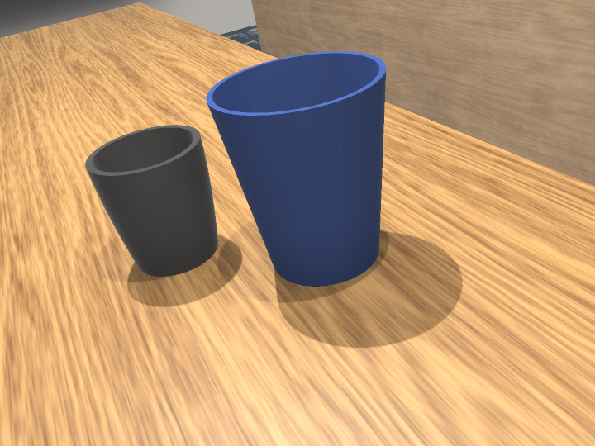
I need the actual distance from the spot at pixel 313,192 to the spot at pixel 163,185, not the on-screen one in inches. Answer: 3 inches.
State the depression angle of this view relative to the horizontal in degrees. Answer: 31°.
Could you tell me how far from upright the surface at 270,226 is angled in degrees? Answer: 8°.
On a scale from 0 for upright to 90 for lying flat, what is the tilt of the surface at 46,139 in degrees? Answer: 90°.
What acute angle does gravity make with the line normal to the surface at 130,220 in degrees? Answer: 85°.
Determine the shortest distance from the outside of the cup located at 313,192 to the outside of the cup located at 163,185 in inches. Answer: 1 inch.
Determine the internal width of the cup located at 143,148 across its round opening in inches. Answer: 2 inches.
